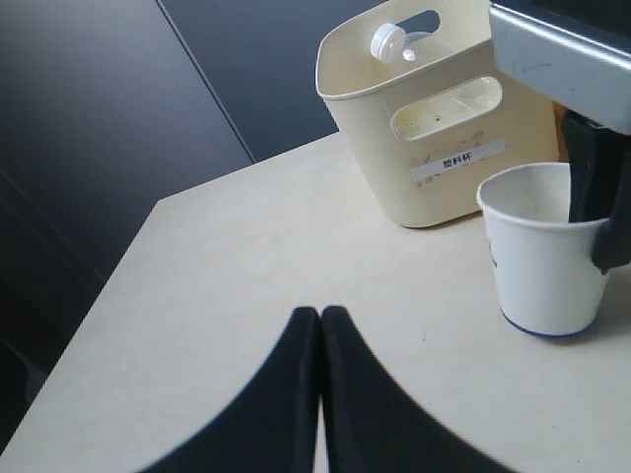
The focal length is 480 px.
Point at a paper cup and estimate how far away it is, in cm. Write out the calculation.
Position in the image: (550, 286)
Edge pixels: (532, 164), (569, 334)
Size in the image = √((569 - 532)² + (334 - 164)²) = 174 px
Real size ≈ 10.8 cm
Depth = focal length × real size / size in the image = 480 × 10.8 / 174 = 29.8 cm
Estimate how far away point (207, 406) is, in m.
0.404
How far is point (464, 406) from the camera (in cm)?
31.0
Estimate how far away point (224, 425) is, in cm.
6.9
